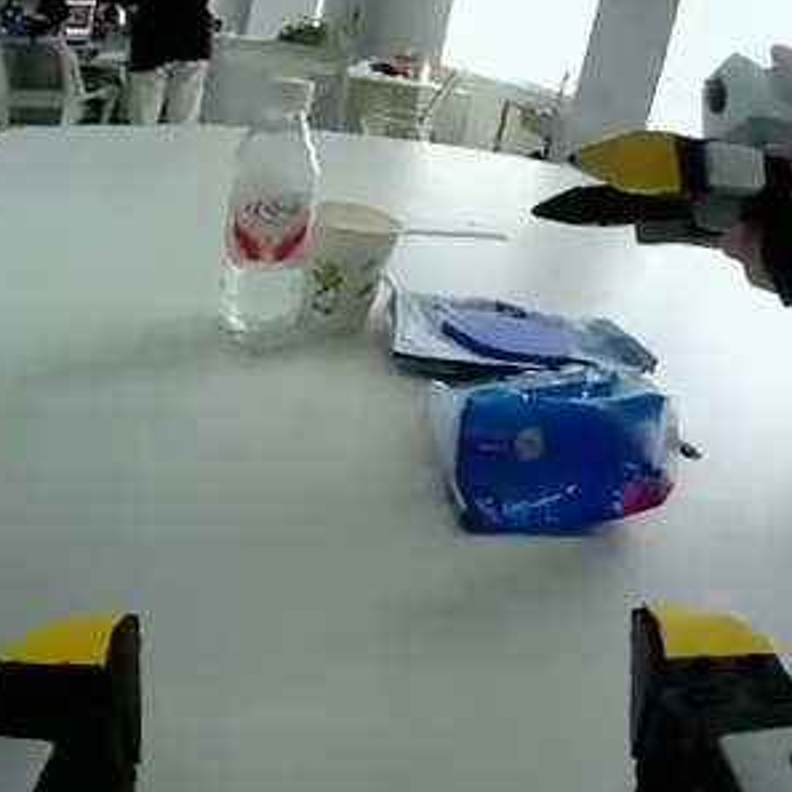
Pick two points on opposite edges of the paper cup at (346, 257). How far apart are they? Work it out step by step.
Actual span ~ 10.3 cm
Endpoints: (322, 333), (364, 206)
Span in the image = sqrt((364 - 322)**2 + (333 - 206)**2) = 134 px
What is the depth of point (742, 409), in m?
0.446
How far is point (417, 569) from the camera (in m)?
0.250
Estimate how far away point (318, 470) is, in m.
0.294
